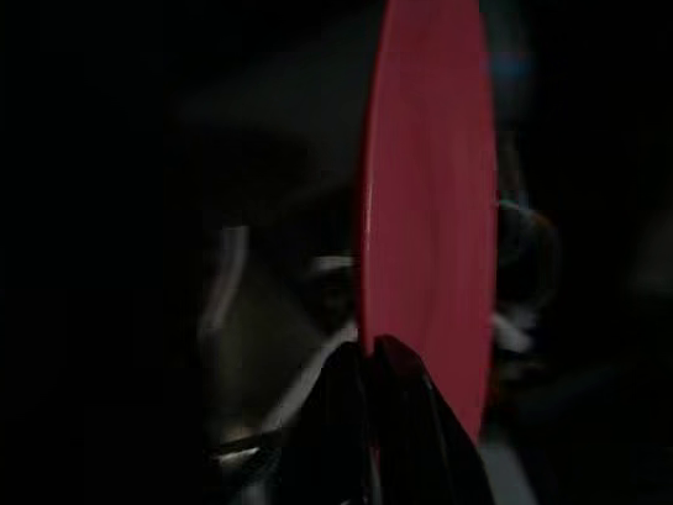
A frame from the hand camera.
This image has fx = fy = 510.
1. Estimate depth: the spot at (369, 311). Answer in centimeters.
Measured from the camera, the spot at (369, 311) is 10.1 cm away.
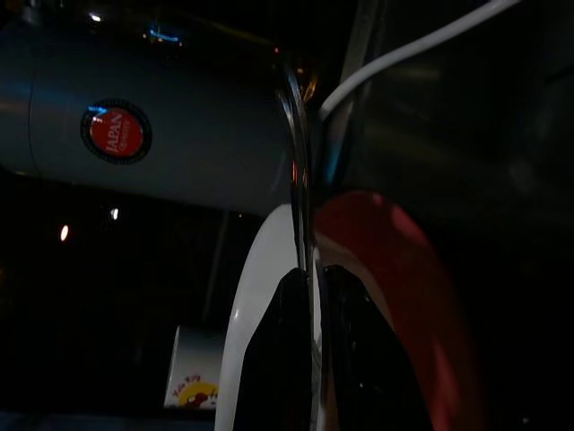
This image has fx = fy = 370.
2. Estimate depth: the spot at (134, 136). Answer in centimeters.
Measured from the camera, the spot at (134, 136) is 27.6 cm away.
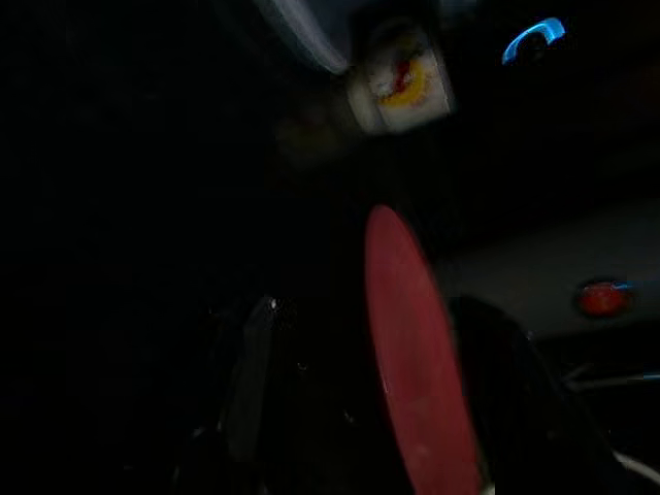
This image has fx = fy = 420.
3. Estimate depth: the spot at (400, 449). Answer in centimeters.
Measured from the camera, the spot at (400, 449) is 23.5 cm away.
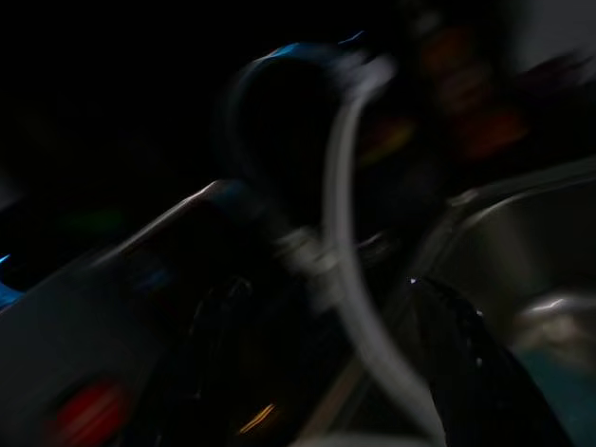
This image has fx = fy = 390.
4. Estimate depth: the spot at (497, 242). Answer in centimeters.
Measured from the camera, the spot at (497, 242) is 55.0 cm away.
